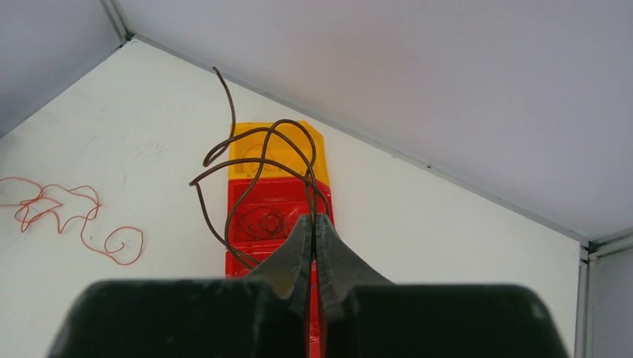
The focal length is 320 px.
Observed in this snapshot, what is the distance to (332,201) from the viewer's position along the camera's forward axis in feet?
2.056

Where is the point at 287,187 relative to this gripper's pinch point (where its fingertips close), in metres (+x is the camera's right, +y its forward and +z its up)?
(-0.051, 0.411, 0.008)

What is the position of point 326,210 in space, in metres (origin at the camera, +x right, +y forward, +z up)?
(0.017, 0.572, -0.051)

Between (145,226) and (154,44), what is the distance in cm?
48.8

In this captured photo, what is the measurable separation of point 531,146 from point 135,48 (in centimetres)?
88.4

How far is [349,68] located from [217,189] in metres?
0.335

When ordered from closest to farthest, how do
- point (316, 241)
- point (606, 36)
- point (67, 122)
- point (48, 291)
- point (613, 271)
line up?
point (316, 241) → point (606, 36) → point (48, 291) → point (613, 271) → point (67, 122)

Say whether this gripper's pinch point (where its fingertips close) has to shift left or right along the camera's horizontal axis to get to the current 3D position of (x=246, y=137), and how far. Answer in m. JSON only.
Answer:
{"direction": "left", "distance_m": 0.133}

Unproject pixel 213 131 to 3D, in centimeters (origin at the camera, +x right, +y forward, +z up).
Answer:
(-21.8, 68.0, 10.6)

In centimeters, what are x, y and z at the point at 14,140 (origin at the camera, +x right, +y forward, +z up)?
(-59.5, 62.8, 8.1)

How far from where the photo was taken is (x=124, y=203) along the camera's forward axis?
1.917ft

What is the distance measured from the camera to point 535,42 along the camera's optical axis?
42.0 cm

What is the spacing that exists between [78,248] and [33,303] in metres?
0.094

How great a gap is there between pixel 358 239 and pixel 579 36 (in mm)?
425

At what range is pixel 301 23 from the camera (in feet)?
1.853

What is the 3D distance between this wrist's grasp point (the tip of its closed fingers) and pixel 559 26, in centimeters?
44.2

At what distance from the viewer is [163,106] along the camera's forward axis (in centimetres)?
70.0

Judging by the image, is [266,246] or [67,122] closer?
[266,246]

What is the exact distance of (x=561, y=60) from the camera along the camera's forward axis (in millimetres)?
422

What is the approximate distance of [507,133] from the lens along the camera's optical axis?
21.37 inches

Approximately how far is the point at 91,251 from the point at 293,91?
48.8 cm

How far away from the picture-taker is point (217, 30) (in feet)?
2.202

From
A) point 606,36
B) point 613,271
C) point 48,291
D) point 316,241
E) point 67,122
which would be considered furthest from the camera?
point 67,122

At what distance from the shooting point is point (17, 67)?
2.124ft

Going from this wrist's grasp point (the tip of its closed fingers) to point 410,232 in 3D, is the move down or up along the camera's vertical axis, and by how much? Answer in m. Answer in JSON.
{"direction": "down", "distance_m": 0.077}

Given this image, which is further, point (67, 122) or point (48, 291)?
point (67, 122)
